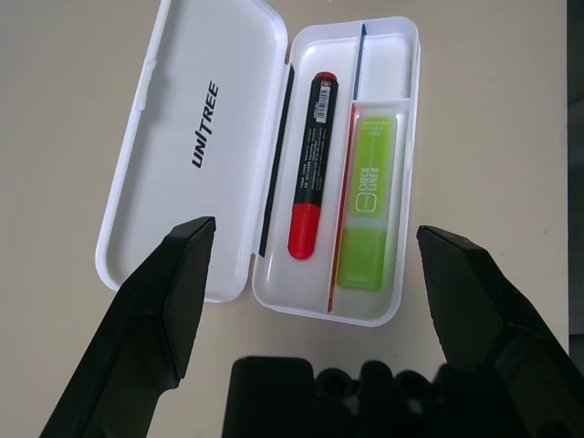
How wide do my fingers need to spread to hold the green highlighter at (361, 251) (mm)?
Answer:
I'd put it at 25 mm.
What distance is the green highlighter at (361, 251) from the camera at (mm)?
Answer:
I'd say 204 mm.
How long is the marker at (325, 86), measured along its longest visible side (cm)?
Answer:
Maybe 12.3 cm.
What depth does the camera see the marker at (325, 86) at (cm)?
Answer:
Somewhere near 23.4 cm.
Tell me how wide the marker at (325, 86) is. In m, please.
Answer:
Probably around 0.017 m.
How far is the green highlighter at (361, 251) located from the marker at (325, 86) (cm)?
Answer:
roughly 11.1 cm
